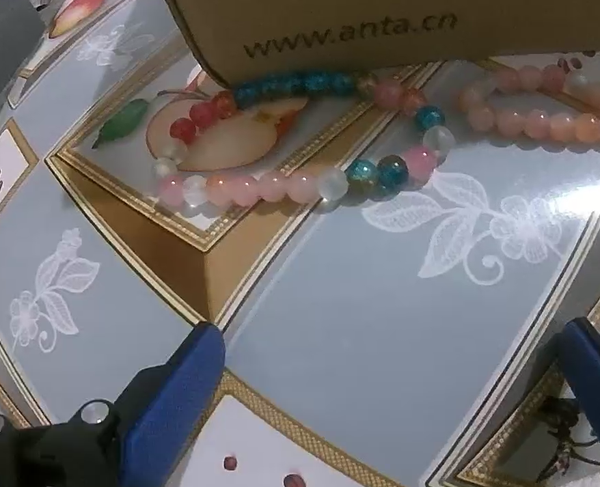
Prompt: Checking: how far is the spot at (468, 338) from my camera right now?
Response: 103 millimetres.

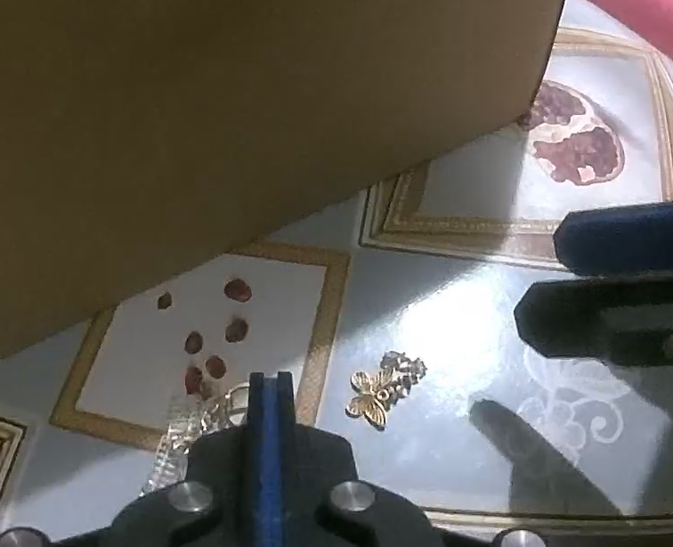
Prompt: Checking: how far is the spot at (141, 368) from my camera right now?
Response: 134 millimetres.

